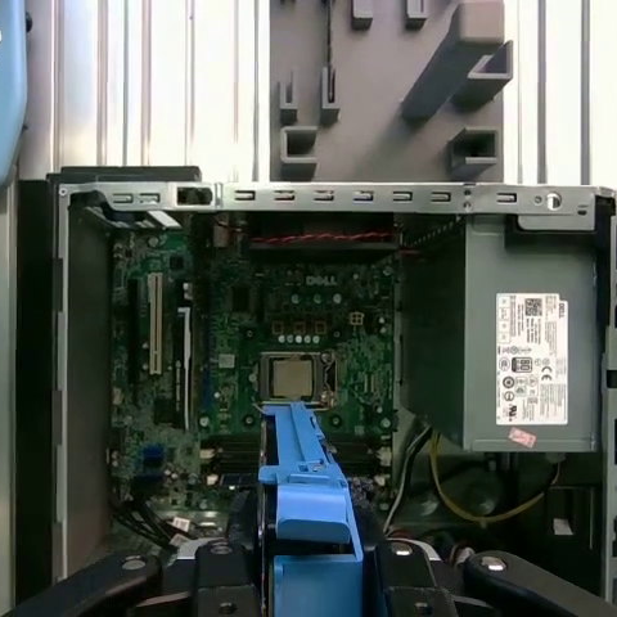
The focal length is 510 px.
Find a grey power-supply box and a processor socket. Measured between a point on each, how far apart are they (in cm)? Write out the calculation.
Grey power-supply box: pixel (500, 334), depth ≈ 29.8 cm
Processor socket: pixel (288, 375), depth ≈ 43.4 cm
Difference across the image ≈ 12.7 cm
Depth difference = 43.4 - 29.8 = 13.6 cm
Distance = √(difference across the image² + depth difference²) = √(12.7² + 13.6²) = 18.6 cm
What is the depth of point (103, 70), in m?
0.455
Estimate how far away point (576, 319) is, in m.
0.297
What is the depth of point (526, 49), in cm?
45.4
